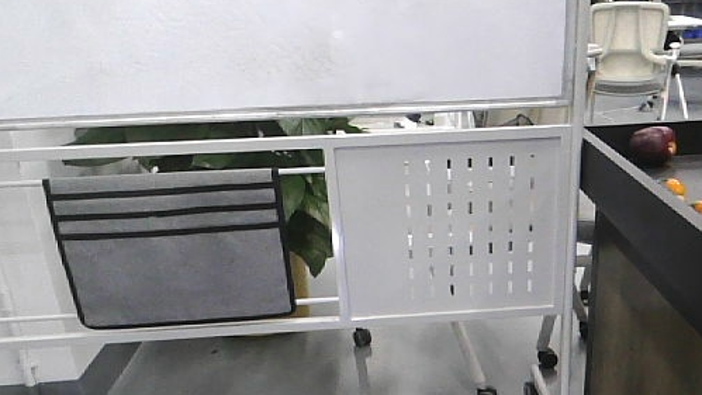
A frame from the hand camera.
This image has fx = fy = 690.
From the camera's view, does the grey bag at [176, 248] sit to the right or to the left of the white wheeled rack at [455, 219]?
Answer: left
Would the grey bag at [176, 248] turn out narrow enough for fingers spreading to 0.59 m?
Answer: yep
